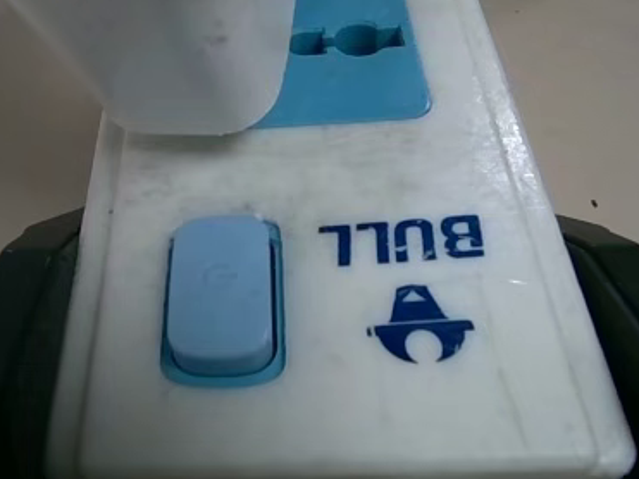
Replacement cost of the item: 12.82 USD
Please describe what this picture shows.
The picture shows a close view of a white power strip with a light blue switch, a blue socket panel and an upside-down dark blue BULL logo, partly covered by a pale object at the upper left.
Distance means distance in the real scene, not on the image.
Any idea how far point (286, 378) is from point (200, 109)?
29 mm or so.
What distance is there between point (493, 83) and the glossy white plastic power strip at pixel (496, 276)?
Looks like 28 mm.
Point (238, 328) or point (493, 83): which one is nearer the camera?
point (238, 328)
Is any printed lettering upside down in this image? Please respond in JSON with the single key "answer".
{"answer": "yes"}
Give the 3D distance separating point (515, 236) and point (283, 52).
About 33 mm.
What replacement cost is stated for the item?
12.82 USD
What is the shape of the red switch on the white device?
The switch is blue; it is a rounded rectangle.
